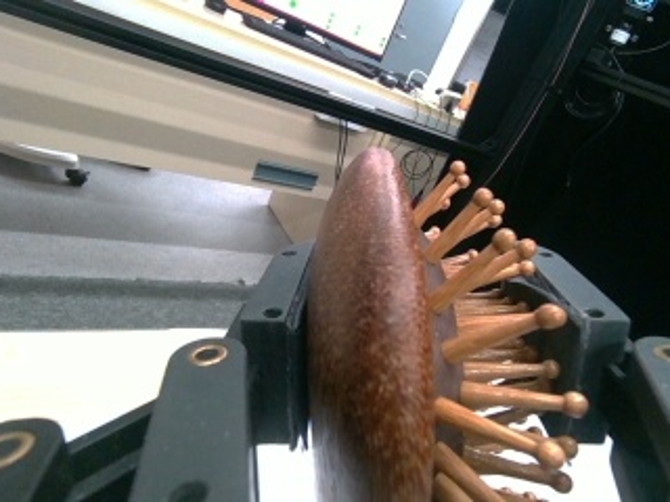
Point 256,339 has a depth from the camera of 83mm.
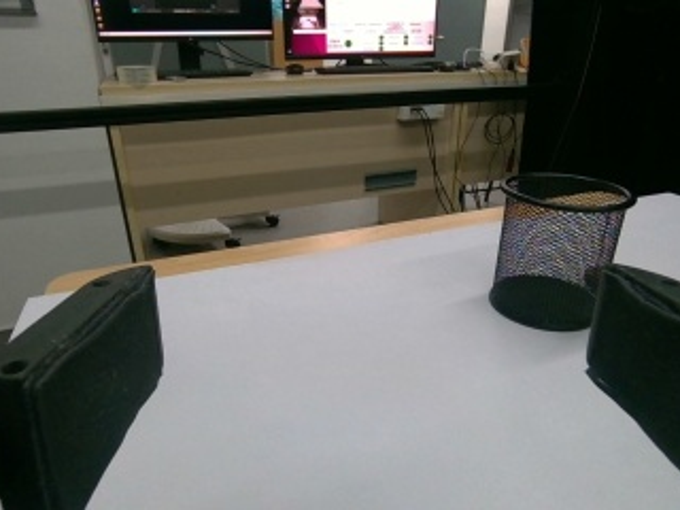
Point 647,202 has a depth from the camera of 629mm.
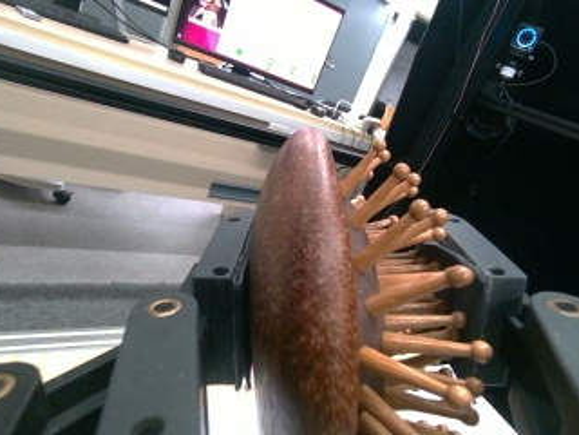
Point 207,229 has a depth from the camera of 1962mm.
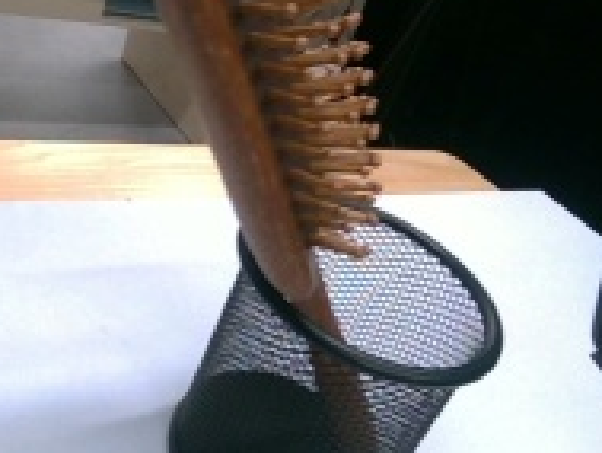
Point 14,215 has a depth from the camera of 337mm.
